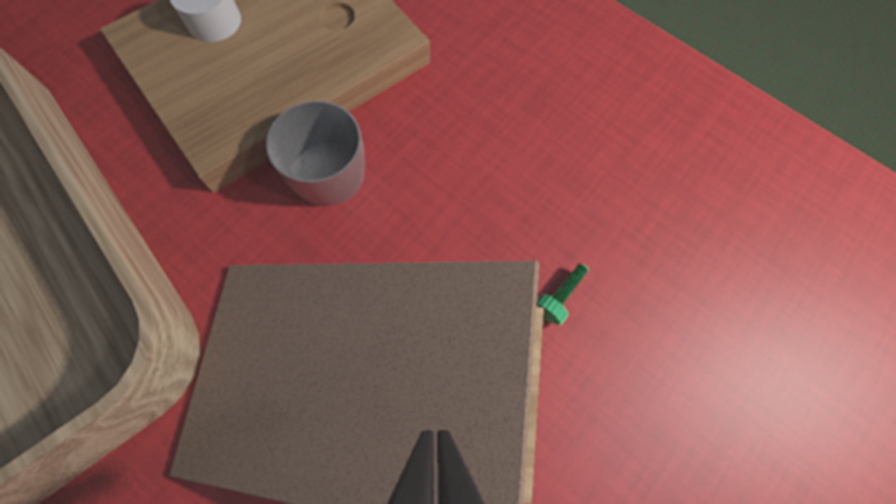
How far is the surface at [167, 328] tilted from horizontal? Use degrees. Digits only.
90
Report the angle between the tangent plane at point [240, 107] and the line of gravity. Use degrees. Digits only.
90
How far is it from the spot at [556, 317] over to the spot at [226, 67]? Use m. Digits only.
0.262
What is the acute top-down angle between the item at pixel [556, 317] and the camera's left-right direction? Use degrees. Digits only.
51
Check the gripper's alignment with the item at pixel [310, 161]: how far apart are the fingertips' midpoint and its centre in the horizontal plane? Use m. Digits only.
0.174
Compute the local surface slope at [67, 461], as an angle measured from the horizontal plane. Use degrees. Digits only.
90
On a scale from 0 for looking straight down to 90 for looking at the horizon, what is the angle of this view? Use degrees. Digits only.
20
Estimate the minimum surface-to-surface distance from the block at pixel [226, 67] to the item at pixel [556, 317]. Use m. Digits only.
0.177
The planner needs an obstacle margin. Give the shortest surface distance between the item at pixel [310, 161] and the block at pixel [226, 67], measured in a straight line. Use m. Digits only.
0.006
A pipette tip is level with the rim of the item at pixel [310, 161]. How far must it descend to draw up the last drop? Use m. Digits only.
0.038
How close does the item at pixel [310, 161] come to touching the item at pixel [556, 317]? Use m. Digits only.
0.129
